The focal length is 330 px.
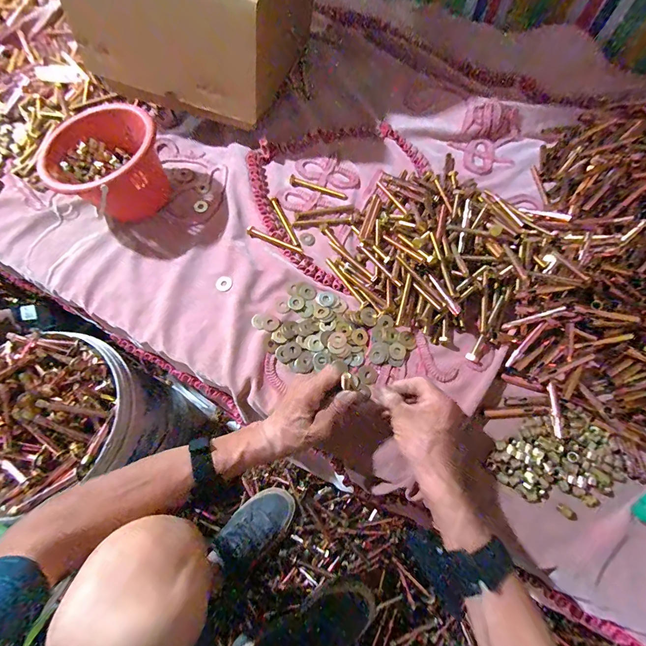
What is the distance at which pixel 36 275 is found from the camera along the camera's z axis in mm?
538

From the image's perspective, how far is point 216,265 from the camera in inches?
21.24

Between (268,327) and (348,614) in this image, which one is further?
(348,614)

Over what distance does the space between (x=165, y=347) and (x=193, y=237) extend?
19.2cm

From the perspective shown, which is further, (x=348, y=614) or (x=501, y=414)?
(x=348, y=614)

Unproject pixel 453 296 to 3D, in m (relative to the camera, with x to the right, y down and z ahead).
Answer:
(0.189, -0.039, 0.483)

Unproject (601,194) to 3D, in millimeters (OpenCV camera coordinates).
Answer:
(471, -216, 564)

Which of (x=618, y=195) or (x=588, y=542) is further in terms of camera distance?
(x=618, y=195)

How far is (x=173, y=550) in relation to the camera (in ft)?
0.909

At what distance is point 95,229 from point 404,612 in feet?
2.984

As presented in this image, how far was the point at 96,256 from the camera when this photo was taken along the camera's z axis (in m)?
0.552

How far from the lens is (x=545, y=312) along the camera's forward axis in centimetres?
46.5

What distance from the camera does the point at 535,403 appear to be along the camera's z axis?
0.463 metres

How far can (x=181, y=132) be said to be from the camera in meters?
0.661

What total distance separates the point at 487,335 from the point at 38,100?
922 millimetres

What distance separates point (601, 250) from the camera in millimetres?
494

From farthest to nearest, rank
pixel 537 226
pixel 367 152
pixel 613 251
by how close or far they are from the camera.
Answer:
1. pixel 367 152
2. pixel 537 226
3. pixel 613 251

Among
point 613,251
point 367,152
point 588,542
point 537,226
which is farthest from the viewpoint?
point 367,152

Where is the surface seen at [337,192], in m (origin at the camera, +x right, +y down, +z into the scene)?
(0.027, -0.234, 0.599)

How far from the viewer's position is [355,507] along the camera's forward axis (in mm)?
710

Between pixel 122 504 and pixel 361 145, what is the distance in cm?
66.0

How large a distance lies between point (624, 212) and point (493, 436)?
442mm

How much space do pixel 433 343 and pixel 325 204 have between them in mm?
301
